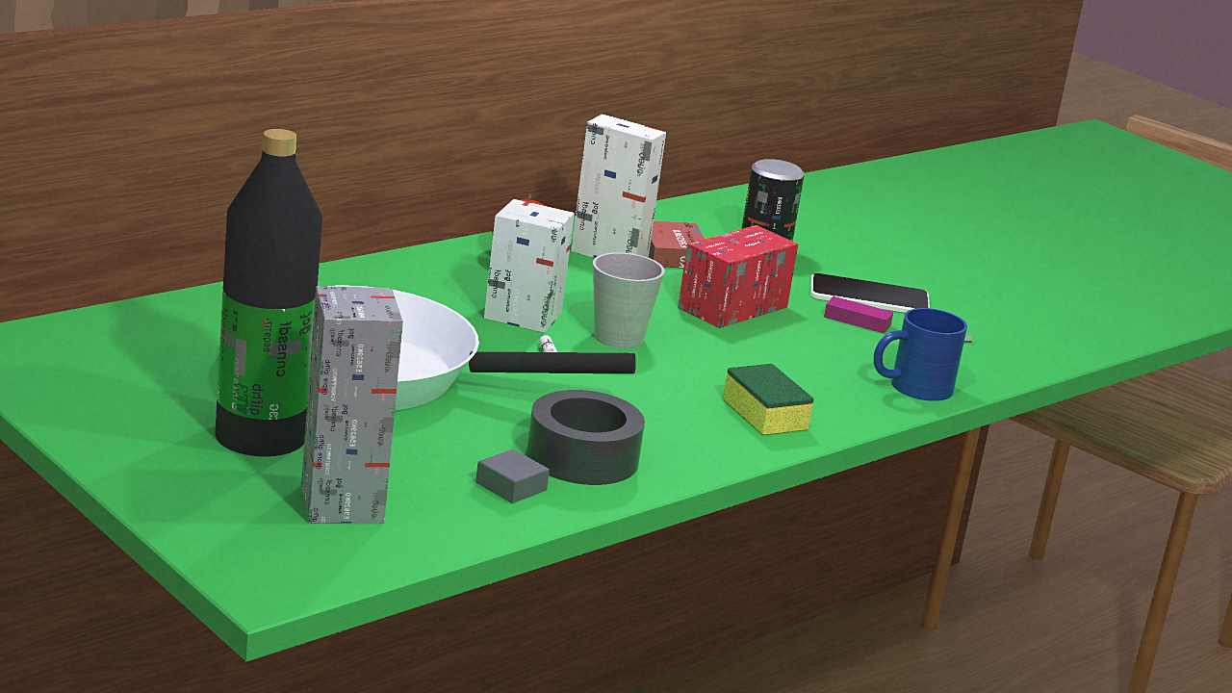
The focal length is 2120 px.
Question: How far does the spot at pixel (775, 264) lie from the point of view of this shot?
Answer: approx. 8.1 feet

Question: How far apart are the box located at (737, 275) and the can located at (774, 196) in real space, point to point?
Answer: approx. 0.7 feet

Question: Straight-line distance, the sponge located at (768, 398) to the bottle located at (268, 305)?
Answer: approx. 1.8 feet

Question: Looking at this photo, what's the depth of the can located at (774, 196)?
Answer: approx. 8.5 feet

